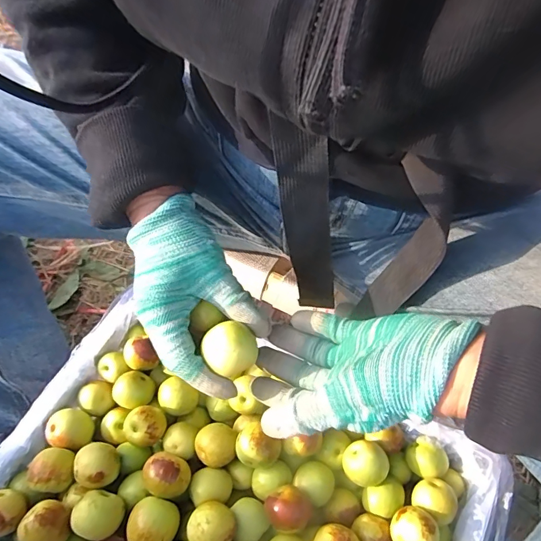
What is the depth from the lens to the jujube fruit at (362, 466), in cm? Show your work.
Edge pixels: (341, 463), (389, 463)
Real span across the view ≈ 4.4 cm
Apparent span = 389 - 341 = 48 px
Focal length ≈ 420 px
Depth = focal length · real span / apparent span = 420 · 4.4 / 48 = 38.5 cm
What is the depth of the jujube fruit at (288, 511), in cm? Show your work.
Edge pixels: (264, 508), (313, 508)
Real span across the view ≈ 4.3 cm
Apparent span = 313 - 264 = 49 px
Depth = focal length · real span / apparent span = 420 · 4.3 / 49 = 36.9 cm
